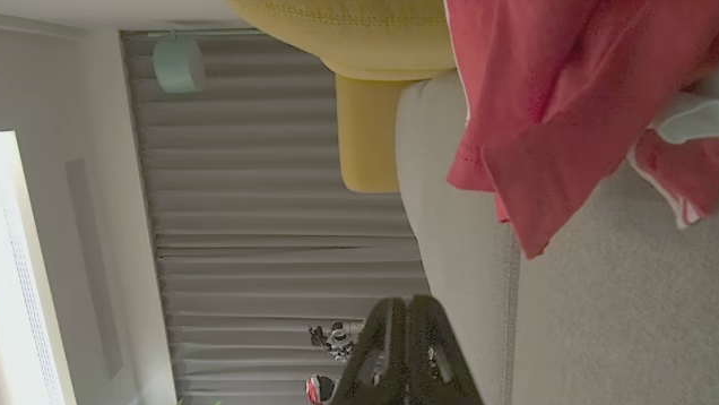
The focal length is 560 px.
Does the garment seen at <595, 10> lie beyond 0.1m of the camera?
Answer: yes
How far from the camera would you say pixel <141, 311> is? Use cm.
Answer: 411.9cm
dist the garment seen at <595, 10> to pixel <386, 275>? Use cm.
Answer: 403.0cm
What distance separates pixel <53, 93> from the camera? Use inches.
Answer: 136.9in
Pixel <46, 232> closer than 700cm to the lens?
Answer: yes
